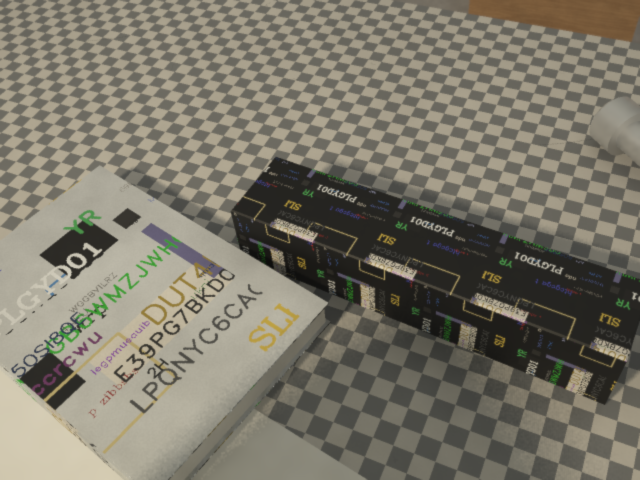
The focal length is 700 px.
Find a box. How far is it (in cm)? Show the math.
Pixel: (444, 276)
Edge pixels: (248, 190), (631, 345)
Apparent size = √((631 − 248)² + (345 − 190)²) = 413 px
Real size ≈ 19.9 cm
Distance = focal length × real size / apparent size = 700 × 19.9 / 413 = 33.7 cm
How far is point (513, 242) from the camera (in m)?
0.34
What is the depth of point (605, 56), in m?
0.49
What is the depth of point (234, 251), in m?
0.38
